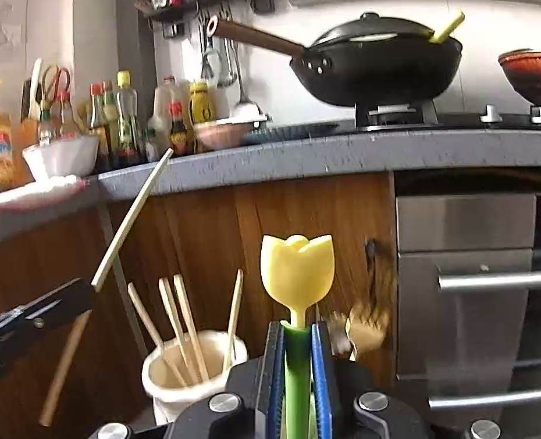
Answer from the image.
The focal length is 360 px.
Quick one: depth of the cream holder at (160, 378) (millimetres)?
That's 247 millimetres.
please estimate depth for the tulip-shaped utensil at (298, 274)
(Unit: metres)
The tulip-shaped utensil at (298, 274) sits about 0.118 metres away.
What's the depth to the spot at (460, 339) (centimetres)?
Maybe 45.7 centimetres.
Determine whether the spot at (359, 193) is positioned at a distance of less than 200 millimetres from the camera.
no
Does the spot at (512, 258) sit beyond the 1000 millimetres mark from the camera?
no
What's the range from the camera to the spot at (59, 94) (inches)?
Roughly 32.2 inches.
